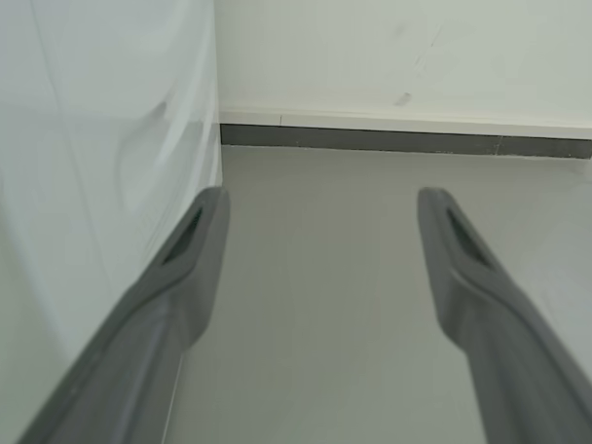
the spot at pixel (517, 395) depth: 6.8 centimeters
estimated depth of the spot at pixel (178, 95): 45.2 centimeters
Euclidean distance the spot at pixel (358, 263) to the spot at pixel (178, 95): 34.4 centimeters
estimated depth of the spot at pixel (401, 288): 63.8 centimeters
